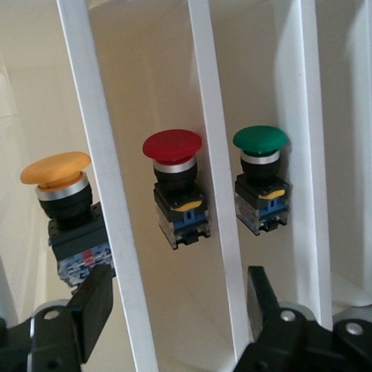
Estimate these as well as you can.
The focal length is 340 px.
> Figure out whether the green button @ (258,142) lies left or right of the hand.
Right
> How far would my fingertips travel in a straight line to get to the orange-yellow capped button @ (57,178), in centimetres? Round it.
Around 9 cm
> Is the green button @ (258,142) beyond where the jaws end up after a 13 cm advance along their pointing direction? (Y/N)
N
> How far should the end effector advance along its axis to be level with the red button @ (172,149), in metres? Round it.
Around 0.06 m
